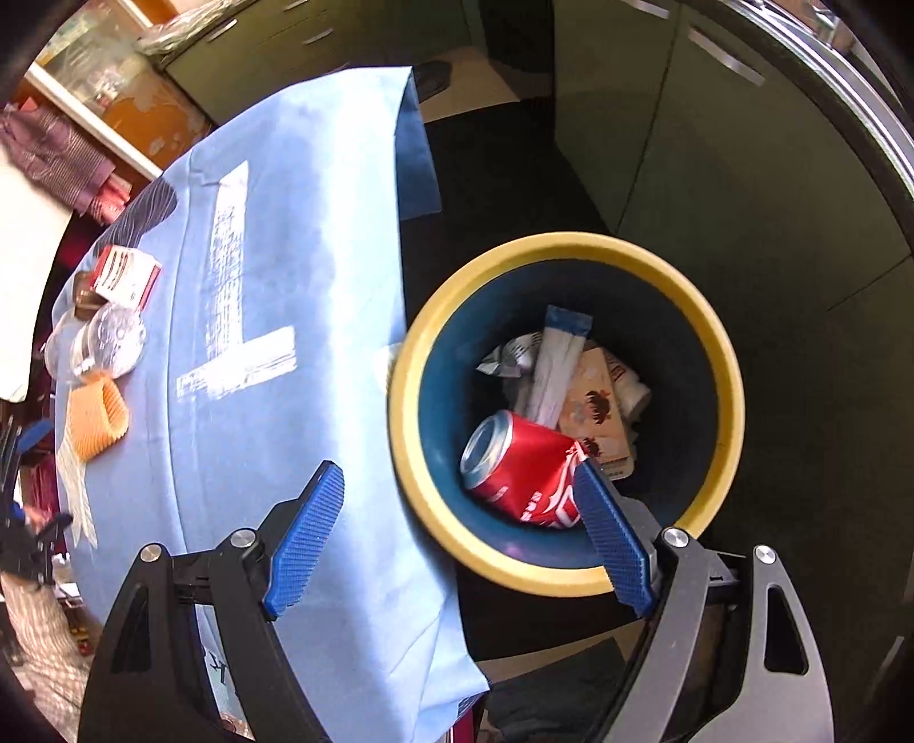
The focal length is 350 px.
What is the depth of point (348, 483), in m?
0.165
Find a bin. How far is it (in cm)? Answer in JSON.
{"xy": [721, 354], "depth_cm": 18.2}
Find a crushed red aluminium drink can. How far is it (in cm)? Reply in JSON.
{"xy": [523, 477], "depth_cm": 24.2}
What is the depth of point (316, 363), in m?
0.180
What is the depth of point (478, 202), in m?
0.944
